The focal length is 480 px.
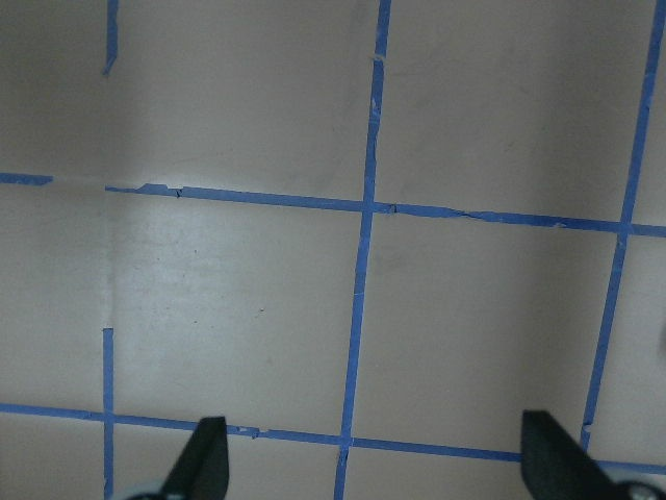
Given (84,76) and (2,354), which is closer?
(84,76)

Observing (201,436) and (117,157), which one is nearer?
(201,436)

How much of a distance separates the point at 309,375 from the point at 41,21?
1.362ft

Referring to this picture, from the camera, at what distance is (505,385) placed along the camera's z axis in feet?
1.562

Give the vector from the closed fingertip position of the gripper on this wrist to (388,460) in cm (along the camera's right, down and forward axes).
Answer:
(4.3, 15.8, 33.5)

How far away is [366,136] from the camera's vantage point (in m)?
0.442

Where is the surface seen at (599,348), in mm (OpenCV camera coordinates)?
(255, 95, 466)

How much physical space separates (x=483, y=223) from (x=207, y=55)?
0.295m

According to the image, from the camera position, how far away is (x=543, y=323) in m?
0.464

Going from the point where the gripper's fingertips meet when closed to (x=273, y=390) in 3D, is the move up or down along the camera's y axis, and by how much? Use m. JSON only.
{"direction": "down", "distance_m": 0.083}

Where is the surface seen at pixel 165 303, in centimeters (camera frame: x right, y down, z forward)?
(-16.7, 5.3, 47.8)

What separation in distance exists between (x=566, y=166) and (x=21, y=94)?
1.668 ft

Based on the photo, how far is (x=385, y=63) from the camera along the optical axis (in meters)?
0.431

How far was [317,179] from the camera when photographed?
451 millimetres

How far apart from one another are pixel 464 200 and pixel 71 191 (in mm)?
373

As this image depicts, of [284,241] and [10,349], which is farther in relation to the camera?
[10,349]

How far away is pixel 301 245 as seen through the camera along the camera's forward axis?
0.462 m

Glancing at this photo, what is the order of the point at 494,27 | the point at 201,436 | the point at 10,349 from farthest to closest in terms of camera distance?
the point at 10,349, the point at 494,27, the point at 201,436

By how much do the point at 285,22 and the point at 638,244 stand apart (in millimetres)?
380

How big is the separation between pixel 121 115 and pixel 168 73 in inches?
2.33

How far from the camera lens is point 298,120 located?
1.452 feet

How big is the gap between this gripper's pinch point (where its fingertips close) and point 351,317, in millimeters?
311

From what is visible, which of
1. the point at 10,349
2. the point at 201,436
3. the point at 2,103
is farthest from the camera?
the point at 10,349

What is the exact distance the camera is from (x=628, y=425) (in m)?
0.477

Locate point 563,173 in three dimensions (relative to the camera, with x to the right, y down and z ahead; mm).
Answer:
(208, -70, 440)

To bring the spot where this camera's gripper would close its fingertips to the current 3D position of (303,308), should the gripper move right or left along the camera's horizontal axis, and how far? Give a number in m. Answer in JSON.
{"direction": "left", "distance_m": 0.043}

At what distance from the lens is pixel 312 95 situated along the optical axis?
43.8cm
